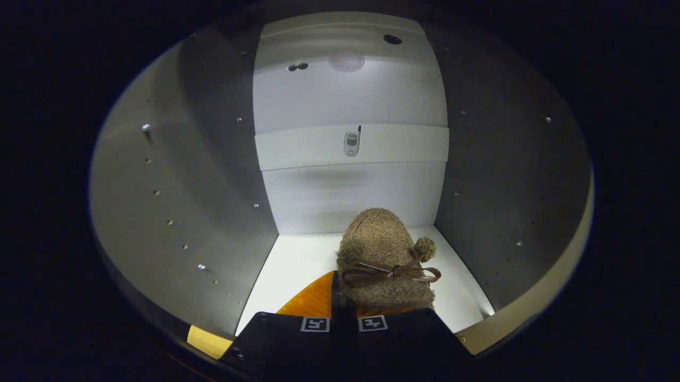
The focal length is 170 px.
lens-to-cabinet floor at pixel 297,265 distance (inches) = 9.9
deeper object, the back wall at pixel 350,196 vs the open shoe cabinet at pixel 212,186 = back wall
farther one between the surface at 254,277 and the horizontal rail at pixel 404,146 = horizontal rail at pixel 404,146
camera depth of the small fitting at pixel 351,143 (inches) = 10.3
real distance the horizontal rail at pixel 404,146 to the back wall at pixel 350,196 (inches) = 5.3
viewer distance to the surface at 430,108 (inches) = 9.3
